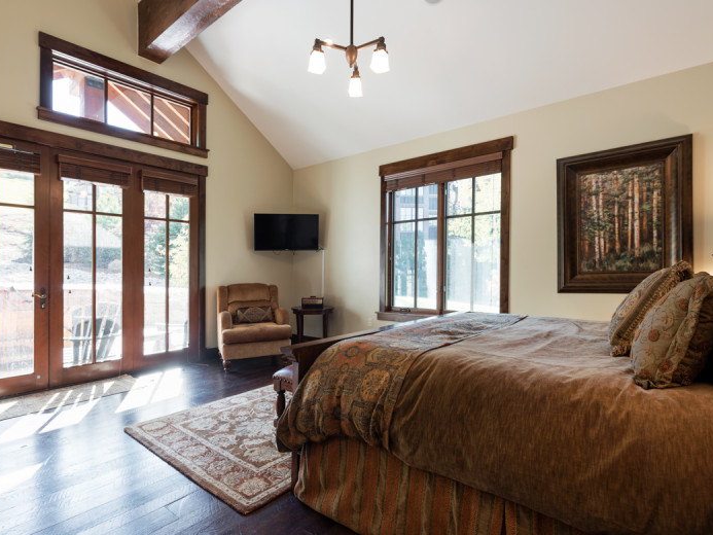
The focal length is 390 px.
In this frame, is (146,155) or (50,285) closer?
(50,285)

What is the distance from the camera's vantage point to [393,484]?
4.99 feet

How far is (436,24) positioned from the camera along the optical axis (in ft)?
10.8

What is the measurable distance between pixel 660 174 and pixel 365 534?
3453mm

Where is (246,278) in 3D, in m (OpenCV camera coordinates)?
(-1.49, 0.15, 5.22)

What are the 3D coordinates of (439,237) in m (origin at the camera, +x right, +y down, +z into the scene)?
(0.96, -0.35, 4.47)

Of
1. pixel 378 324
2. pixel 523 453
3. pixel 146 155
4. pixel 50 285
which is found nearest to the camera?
pixel 523 453

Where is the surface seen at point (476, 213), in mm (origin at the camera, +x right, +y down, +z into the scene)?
(1307, -587, 4201)

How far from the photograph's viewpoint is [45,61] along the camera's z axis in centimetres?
349

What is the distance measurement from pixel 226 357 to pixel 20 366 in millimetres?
1743

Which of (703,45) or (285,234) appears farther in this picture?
(285,234)

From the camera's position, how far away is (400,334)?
1.92m

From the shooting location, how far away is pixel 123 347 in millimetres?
4025

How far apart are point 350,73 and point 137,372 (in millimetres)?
3876

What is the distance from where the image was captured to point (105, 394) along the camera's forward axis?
3.41 m

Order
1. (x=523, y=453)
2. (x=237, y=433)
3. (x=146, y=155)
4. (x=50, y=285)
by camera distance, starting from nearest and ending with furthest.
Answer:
(x=523, y=453) < (x=237, y=433) < (x=50, y=285) < (x=146, y=155)

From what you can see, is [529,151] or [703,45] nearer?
[703,45]

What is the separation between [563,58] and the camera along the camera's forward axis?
10.6 feet

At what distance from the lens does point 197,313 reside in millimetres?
4644

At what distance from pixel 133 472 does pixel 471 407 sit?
1.92 m

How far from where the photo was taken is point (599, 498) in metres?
1.02

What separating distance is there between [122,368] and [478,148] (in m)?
4.39

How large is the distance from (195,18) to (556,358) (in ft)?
12.9
